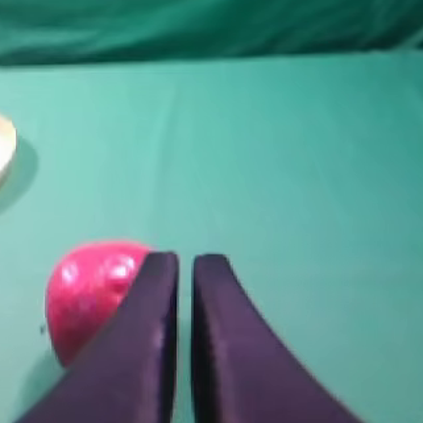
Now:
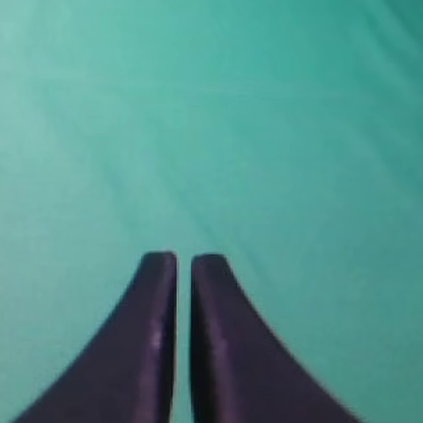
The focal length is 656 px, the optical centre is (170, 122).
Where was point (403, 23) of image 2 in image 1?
out of view
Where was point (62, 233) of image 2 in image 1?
out of view
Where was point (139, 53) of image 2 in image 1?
[250, 245]
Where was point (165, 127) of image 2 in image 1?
[283, 325]
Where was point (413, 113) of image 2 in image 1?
out of view
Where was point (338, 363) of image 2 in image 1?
out of view
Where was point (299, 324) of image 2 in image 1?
out of view
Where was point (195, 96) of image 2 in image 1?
[307, 288]
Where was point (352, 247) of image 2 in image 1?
out of view
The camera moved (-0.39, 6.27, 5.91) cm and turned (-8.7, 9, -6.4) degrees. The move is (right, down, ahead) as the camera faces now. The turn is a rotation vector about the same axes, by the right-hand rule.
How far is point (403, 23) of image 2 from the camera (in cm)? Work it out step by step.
Match in image 1: out of view, so can't triangulate
Depth ~ 48.4 cm
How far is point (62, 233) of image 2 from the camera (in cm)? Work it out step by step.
Match in image 1: out of view, so can't triangulate
Depth ~ 30.7 cm
